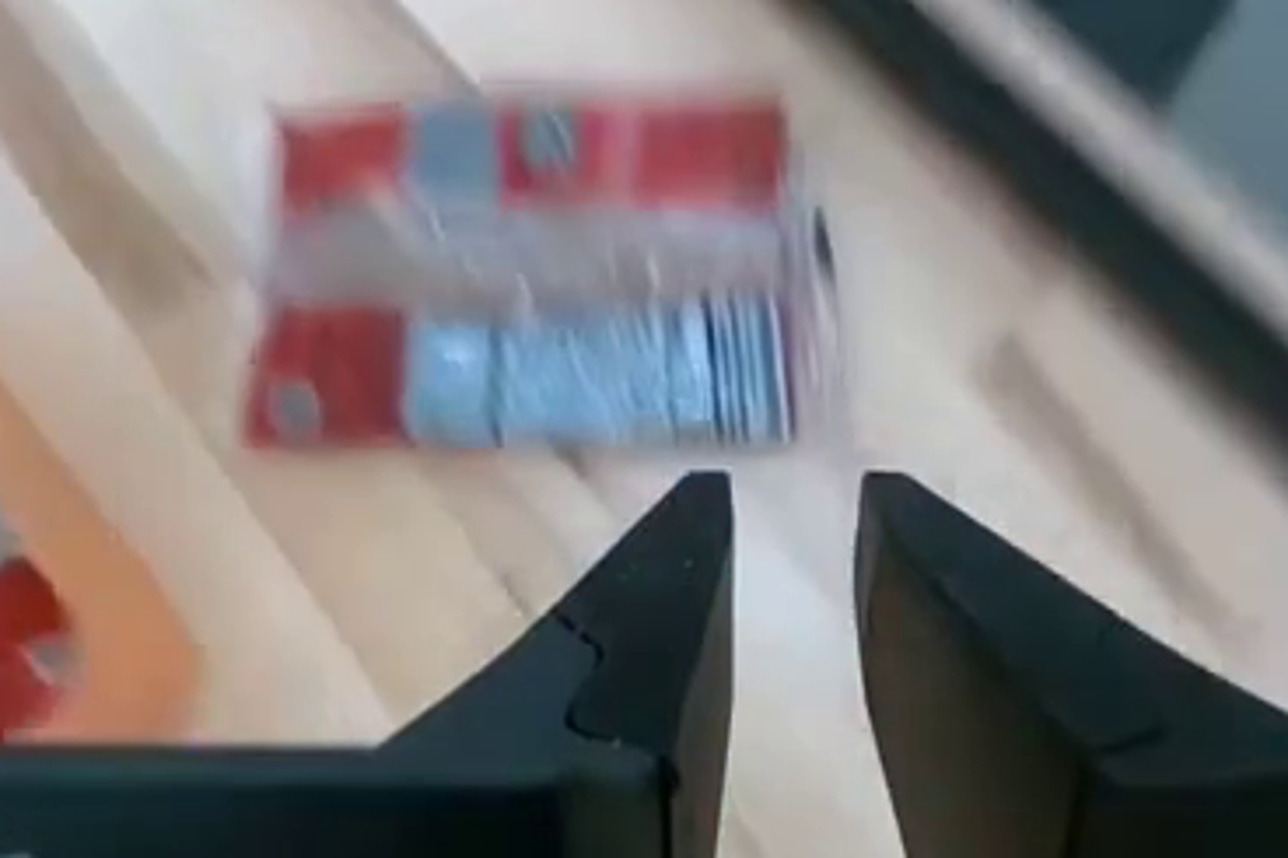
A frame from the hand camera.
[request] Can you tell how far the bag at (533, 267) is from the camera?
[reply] 34.3 centimeters
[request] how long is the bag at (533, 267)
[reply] 17.0 centimeters
